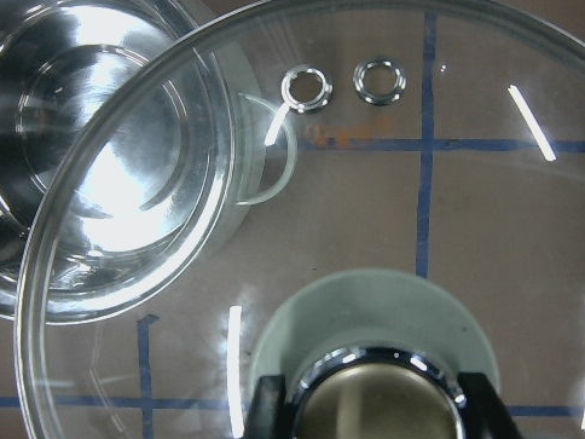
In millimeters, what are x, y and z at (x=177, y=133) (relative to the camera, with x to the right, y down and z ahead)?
(-86, -64, 422)

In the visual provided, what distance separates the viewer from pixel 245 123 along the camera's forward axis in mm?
354

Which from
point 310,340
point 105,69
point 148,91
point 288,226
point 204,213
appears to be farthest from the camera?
point 288,226

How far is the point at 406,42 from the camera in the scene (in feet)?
1.332

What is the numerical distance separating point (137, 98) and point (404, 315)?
119mm

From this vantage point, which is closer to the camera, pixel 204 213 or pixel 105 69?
pixel 204 213

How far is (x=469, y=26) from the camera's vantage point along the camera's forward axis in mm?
193

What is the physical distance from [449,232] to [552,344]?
0.440 feet

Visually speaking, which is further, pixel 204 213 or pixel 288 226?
pixel 288 226

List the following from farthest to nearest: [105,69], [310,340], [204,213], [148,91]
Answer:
1. [105,69]
2. [204,213]
3. [148,91]
4. [310,340]

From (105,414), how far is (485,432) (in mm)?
448

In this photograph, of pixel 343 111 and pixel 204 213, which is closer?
pixel 204 213

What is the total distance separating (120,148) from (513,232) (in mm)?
324

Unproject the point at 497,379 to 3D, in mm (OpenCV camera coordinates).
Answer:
(57, 45, 155)

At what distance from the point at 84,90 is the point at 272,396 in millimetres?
352

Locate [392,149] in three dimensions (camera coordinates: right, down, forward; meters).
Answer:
(0.083, -0.058, 0.458)

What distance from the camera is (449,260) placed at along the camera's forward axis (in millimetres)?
473

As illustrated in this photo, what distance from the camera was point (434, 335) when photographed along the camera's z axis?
15.1 cm

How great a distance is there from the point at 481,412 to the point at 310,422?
4.1cm

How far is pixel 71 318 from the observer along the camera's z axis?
36.4 cm

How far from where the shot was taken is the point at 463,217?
46.5cm

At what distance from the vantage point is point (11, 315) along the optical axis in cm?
37.8

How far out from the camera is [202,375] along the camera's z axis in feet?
1.640
